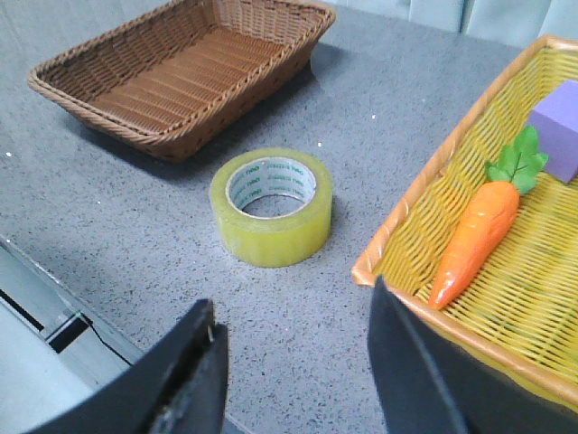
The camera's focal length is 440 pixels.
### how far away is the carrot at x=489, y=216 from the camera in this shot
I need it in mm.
370

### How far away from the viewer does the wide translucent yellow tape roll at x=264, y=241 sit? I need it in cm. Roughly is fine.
37

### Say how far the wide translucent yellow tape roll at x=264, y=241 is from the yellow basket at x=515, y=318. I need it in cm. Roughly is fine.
20

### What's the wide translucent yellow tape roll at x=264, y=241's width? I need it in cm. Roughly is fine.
10

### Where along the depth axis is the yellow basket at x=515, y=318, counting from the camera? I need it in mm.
342

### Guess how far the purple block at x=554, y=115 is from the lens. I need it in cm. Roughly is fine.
41

